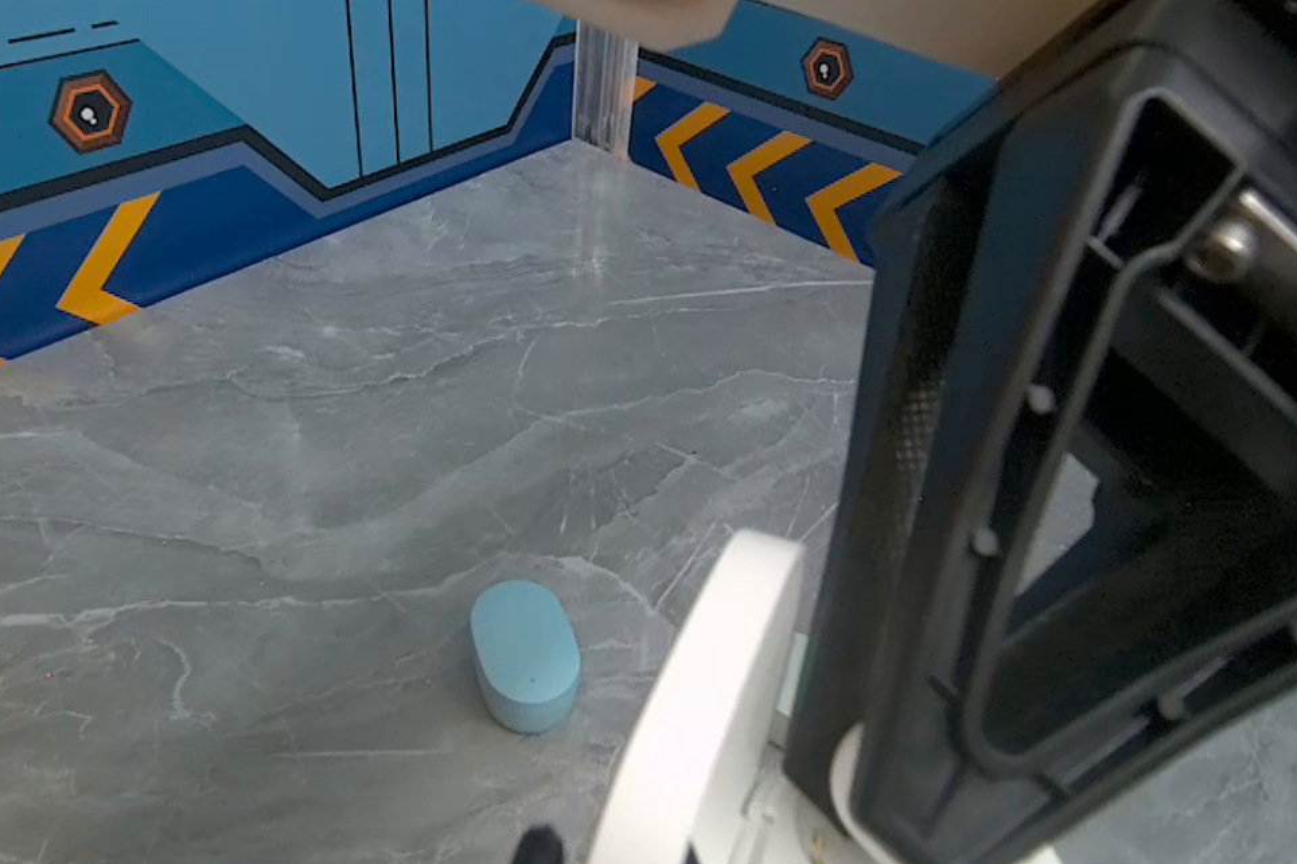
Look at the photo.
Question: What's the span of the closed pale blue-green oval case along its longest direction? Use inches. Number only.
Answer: 2.4

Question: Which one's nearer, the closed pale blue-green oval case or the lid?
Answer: lid

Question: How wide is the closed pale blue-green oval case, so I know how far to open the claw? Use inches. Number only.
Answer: 1.7

